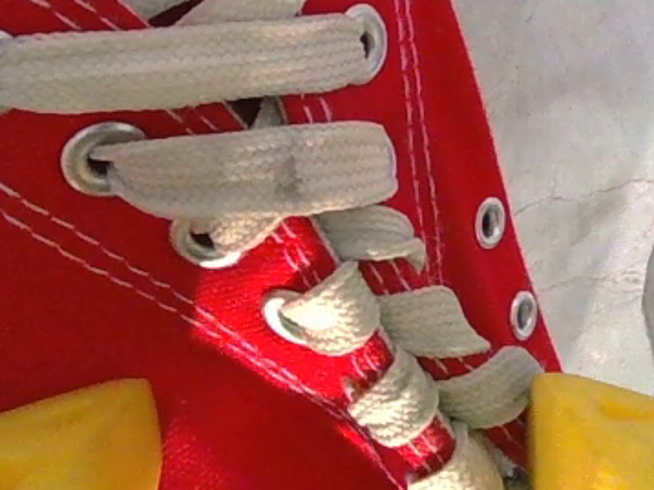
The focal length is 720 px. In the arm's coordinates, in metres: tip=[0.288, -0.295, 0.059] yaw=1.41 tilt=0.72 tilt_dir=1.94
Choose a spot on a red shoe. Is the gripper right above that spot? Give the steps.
Red shoe: at (315, 289)
Where the gripper would land: (337, 412)
Error right in the picture ≈ -0.008 m
Error up in the picture ≈ 0.020 m
Picture right, in the arm's axes = (cos(yaw), sin(yaw)) = (cos(1.41), sin(1.41)) = (0.160, 0.987)
Picture up, in the arm's axes = (-sin(yaw), cos(yaw)) = (-0.987, 0.160)
Move = error right · picture right + error up · picture up = -0.008 · (0.160, 0.987) + 0.020 · (-0.987, 0.160) = (-0.021, -0.005) m
Goal = tip + move = (0.288, -0.295) + (-0.021, -0.005) = (0.267, -0.300) m
Length of the move = √((-0.021)² + (-0.005)²) = 0.022 m
Lined up (within 0.02 m)? 0.022 ≥ 0.02, so no
